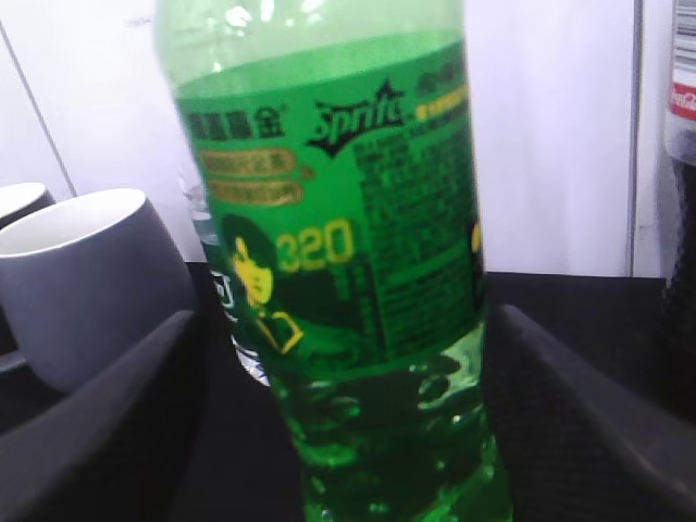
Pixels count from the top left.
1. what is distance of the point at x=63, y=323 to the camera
Approximately 25 centimeters.
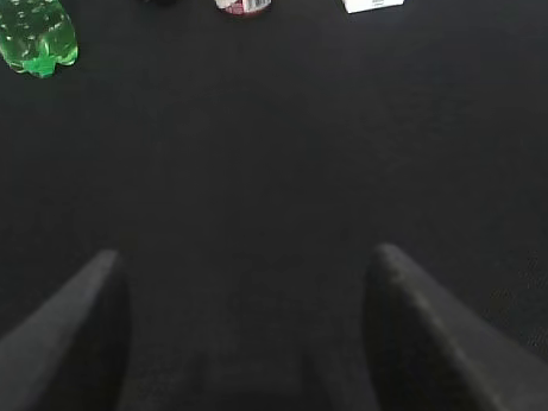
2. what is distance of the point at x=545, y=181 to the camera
Approximately 37 centimeters.
